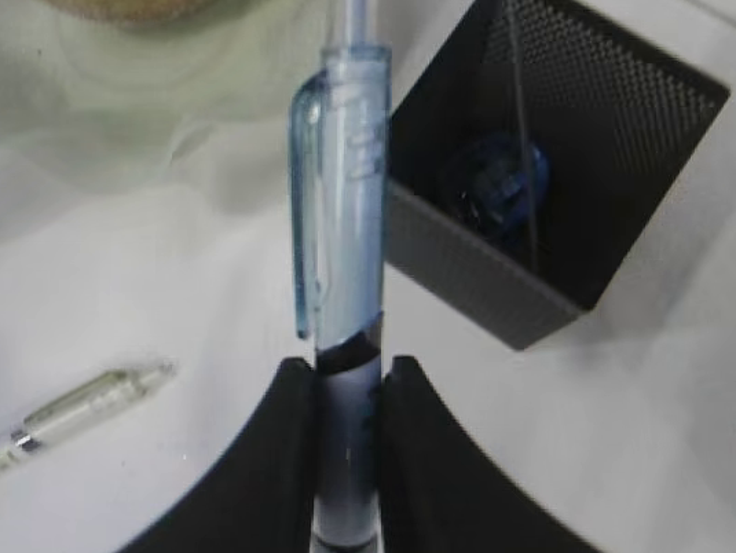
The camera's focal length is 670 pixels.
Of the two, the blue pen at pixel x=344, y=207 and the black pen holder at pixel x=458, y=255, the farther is the black pen holder.
